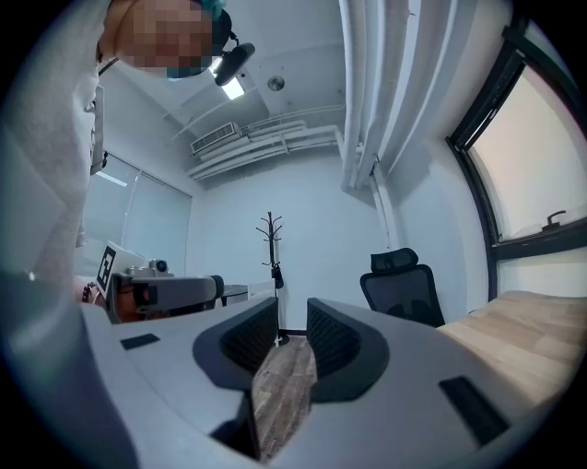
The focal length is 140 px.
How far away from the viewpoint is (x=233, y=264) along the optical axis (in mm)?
2040

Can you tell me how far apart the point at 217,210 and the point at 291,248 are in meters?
1.587

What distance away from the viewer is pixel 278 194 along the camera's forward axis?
2.090 m

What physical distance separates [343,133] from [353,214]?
1.248 metres

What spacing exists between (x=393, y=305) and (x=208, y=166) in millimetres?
3144

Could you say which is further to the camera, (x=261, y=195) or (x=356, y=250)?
(x=261, y=195)

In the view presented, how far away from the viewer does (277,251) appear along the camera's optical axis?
75.58 inches

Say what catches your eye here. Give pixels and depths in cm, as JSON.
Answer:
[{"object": "coat rack", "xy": [270, 241], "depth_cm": 182.9}]

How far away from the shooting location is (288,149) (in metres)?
1.935

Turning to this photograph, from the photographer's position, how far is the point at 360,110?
70.5 centimetres

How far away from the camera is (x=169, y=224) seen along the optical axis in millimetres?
1845

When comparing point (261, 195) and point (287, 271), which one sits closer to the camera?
point (287, 271)

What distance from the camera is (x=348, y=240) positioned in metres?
1.727

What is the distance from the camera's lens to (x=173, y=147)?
1.786 metres

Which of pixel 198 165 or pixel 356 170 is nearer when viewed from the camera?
pixel 356 170

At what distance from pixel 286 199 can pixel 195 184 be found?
198.1cm

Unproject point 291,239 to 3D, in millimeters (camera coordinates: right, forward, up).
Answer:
(-26, 1904, -63)

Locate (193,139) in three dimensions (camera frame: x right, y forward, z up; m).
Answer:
(-2.126, 2.178, 1.988)
